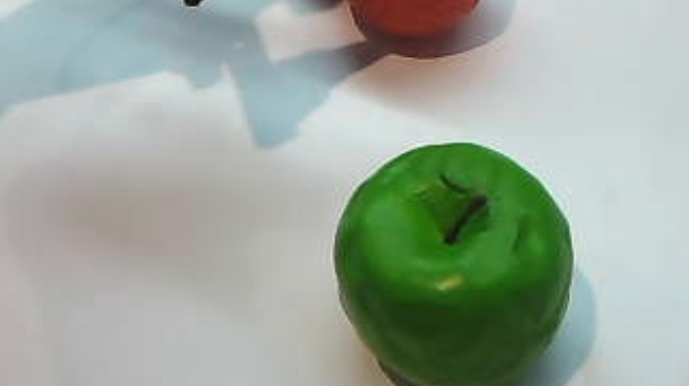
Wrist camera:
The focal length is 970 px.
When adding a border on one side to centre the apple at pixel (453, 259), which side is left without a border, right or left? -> left
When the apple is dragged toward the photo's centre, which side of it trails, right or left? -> right
